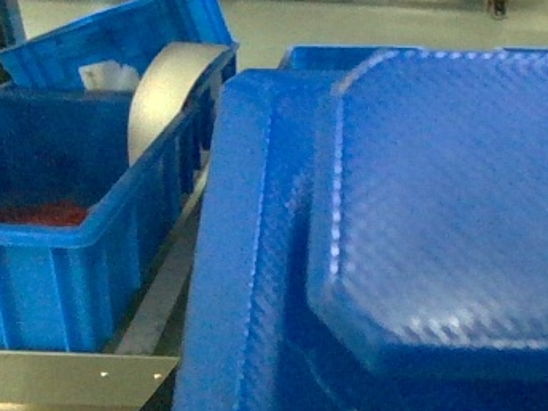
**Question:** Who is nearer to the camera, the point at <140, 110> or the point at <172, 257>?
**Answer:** The point at <172, 257>.

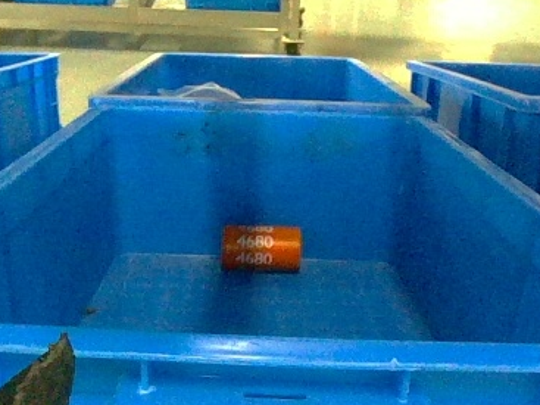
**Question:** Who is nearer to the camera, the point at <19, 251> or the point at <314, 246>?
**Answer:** The point at <19, 251>.

